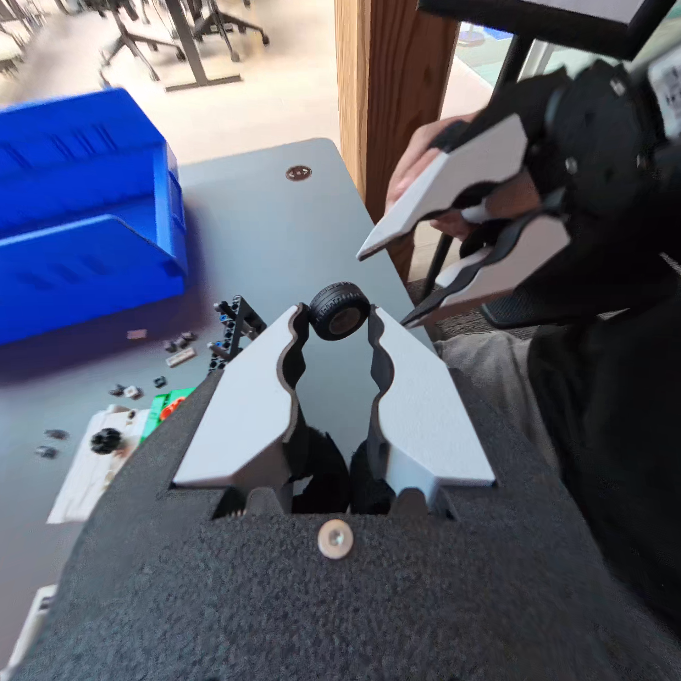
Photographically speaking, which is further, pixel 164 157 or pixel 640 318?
pixel 164 157

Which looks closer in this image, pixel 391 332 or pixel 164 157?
pixel 391 332

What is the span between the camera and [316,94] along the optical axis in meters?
2.028

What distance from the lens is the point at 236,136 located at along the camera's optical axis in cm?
182.8

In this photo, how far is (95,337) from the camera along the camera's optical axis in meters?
0.277

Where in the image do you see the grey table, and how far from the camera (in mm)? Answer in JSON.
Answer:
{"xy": [265, 228], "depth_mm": 337}

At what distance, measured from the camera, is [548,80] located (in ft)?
0.460

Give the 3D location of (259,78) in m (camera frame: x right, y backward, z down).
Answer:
(-0.614, -2.175, -1.991)

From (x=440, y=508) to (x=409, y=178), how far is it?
0.556ft

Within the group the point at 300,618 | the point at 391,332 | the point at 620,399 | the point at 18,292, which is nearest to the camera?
the point at 300,618

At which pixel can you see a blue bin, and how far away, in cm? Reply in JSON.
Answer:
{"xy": [92, 221], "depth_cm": 19.9}

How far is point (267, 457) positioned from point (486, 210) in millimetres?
194

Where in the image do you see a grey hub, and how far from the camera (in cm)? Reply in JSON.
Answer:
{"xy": [341, 324], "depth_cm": 13.9}

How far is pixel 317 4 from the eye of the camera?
9.394 feet

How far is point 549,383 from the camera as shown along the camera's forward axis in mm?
356

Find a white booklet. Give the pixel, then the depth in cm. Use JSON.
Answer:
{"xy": [92, 475], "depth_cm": 15.0}

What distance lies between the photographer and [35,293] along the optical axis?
238 mm

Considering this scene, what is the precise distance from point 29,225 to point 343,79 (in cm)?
59.3

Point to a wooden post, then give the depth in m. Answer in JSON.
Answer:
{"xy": [387, 110], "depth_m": 0.543}

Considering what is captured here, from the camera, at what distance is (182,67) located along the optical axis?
7.562 feet

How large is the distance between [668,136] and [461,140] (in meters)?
0.106

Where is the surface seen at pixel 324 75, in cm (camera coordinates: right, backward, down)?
(-11.9, -214.8, -199.1)
